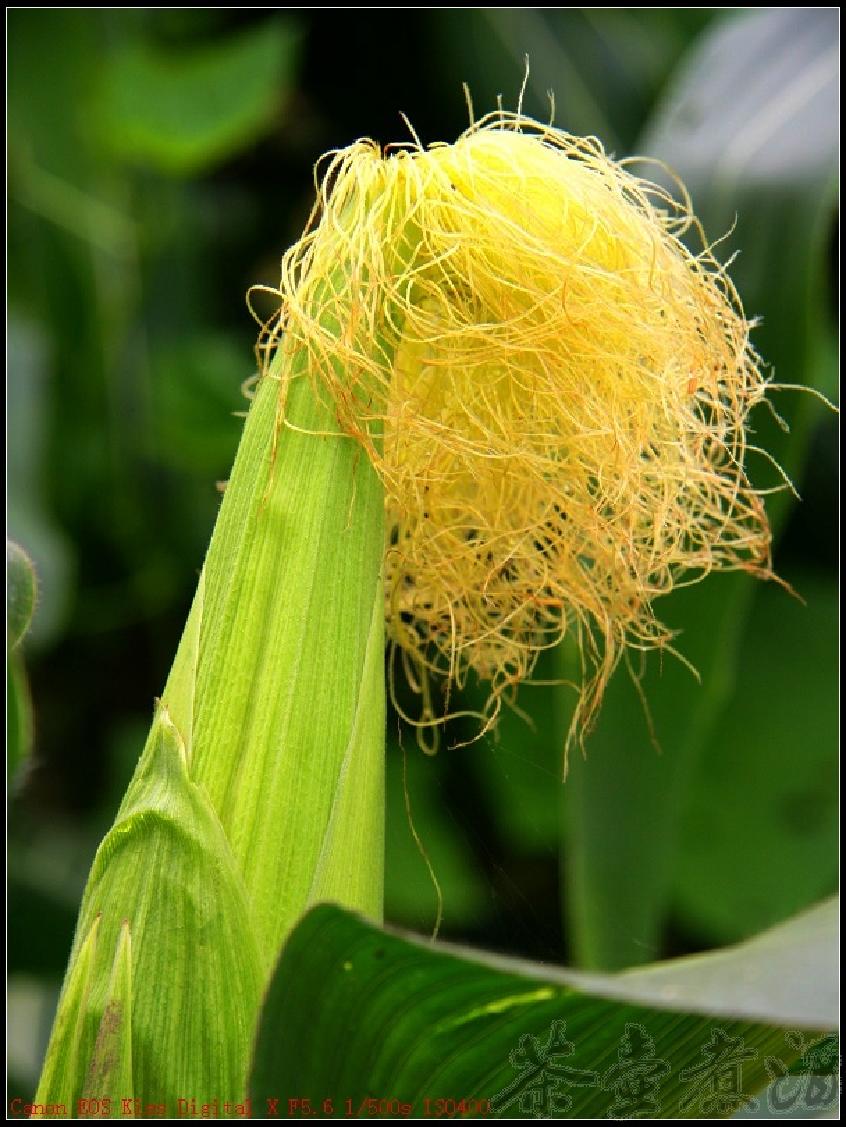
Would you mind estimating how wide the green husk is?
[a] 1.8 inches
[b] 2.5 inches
[a]
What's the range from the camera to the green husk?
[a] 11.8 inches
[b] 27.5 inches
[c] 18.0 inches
[a]
